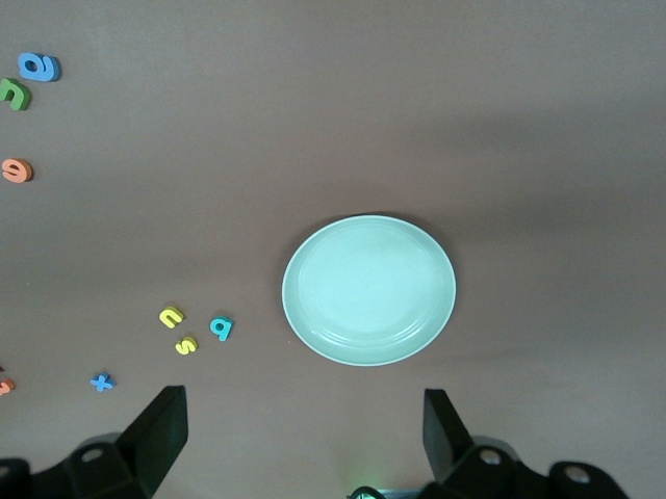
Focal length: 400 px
the pale mint-green plate width estimate (centimetres)	19.7
camera depth of the pale mint-green plate (centimetres)	47.9
